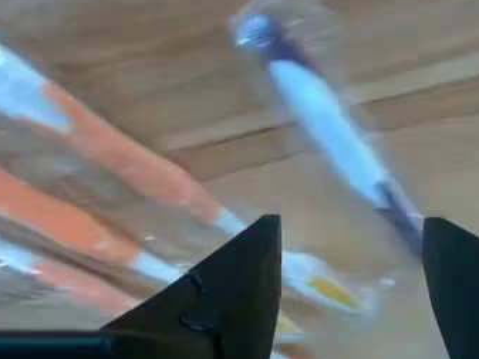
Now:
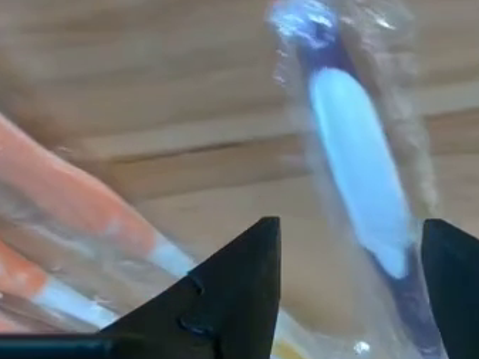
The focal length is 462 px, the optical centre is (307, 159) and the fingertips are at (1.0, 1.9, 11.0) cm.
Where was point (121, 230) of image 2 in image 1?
[191, 205]
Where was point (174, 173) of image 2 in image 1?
[230, 155]
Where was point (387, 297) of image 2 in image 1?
[397, 240]
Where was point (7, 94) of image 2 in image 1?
[112, 106]
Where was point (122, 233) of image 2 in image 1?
[192, 207]
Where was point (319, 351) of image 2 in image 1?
[350, 284]
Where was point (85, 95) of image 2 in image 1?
[167, 101]
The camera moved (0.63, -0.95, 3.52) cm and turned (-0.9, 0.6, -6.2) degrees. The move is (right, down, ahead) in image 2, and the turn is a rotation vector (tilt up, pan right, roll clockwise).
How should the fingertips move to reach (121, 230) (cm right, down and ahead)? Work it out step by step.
Same point in image 1: (191, 205)
Lens distortion: small
With the camera's turn undone = (191, 205) rotated by (0.9, -0.6, 6.2) degrees = (182, 185)
Disparity in x = 182 - 121 = 61 px
Pixels from centre = 182 - 307 = -125 px
Depth = (focal length * move right - pixels from centre * move ahead) / disparity = (462 * 0.63 - (-125) * 3.52) / 61 = (291.06 - (-440)) / 61 = 731.06 / 61 = 12.0 cm
Right of the camera = (x - centre x) * depth / focal length = (121 - 307) * 12.0 / 462 = -4.8 cm
Down from the camera = (y - centre y) * depth / focal length = (230 - 159) * 12.0 / 462 = 1.8 cm
From the fingertips = (right, down, depth) - fingertips = (-4.8, 1.8, 12.0) - (1.0, 1.9, 11.0) = (-5.8, -0.1, 1.0) cm
Between the fingers? no
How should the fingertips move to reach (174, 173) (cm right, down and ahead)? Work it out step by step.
Same point in image 1: (230, 155)
Lens distortion: small
With the camera's turn undone = (230, 155) rotated by (0.9, -0.6, 6.2) degrees = (226, 139)
Disparity in x = 226 - 174 = 52 px
Pixels from centre = 226 - 307 = -81 px
Depth = (focal length * move right - pixels from centre * move ahead) / disparity = (462 * 0.63 - (-81) * 3.52) / 52 = (291.06 - (-285.12)) / 52 = 576.18 / 52 = 11.1 cm
Right of the camera = (x - centre x) * depth / focal length = (174 - 307) * 11.1 / 462 = -3.2 cm
Down from the camera = (y - centre y) * depth / focal length = (173 - 159) * 11.1 / 462 = 0.3 cm
From the fingertips = (right, down, depth) - fingertips = (-3.2, 0.3, 11.1) - (1.0, 1.9, 11.0) = (-4.2, -1.6, 0.1) cm
Between the fingers? maybe
